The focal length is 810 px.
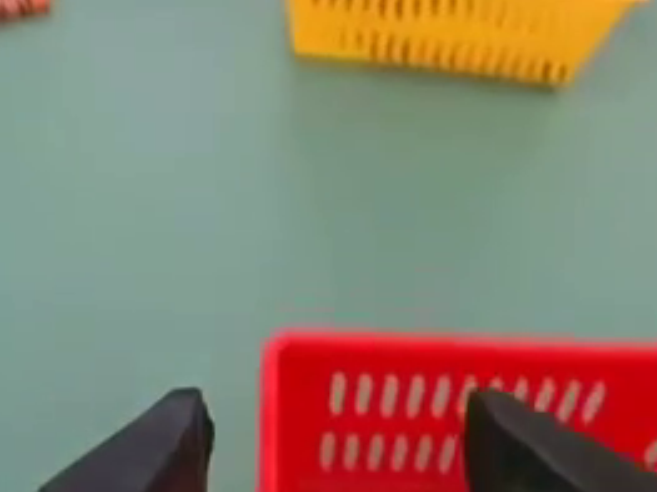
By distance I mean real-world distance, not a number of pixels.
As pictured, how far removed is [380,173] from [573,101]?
11.0 centimetres

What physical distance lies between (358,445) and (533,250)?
12.9 cm

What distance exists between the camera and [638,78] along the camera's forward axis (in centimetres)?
40.7

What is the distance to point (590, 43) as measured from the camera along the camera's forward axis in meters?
0.364

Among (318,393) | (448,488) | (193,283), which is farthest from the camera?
(193,283)

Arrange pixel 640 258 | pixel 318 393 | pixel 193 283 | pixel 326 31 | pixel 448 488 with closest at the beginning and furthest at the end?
1. pixel 318 393
2. pixel 448 488
3. pixel 193 283
4. pixel 640 258
5. pixel 326 31

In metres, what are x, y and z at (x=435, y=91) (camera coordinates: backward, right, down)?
(-0.382, 0.048, -0.071)

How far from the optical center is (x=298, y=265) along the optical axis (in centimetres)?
30.3

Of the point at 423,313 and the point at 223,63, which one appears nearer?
the point at 423,313

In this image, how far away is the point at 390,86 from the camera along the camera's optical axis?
0.380m

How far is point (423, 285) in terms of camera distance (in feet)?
0.997

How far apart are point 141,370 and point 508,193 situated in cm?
16.9

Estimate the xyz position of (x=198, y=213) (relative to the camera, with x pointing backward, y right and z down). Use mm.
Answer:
(-313, -51, -12)

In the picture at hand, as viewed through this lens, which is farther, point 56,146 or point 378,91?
point 378,91

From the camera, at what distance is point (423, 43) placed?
37.1cm

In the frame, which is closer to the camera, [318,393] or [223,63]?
[318,393]

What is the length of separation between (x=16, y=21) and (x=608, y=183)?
27.9 centimetres

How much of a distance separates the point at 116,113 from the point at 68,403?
0.466 ft

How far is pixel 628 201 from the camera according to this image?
1.142 ft

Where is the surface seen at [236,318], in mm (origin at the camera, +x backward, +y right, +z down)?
(-283, -33, 26)

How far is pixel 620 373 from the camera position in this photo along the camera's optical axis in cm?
22.1

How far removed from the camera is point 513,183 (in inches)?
13.65

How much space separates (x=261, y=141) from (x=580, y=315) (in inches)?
5.74
